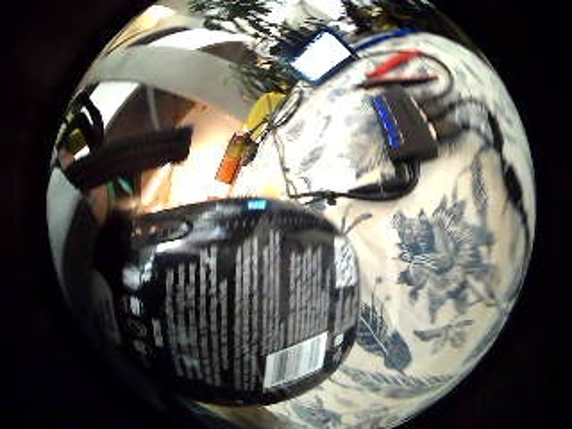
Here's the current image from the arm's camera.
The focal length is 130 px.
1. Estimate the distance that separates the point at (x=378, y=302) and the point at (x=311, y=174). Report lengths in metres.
around 0.157 m
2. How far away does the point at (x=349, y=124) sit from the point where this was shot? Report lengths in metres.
around 0.144 m
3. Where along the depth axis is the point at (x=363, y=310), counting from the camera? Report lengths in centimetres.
around 7.6 cm
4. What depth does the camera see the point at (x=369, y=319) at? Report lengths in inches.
around 2.7 in
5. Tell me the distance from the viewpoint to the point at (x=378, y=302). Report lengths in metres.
around 0.070 m
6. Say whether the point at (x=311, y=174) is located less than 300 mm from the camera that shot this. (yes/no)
yes
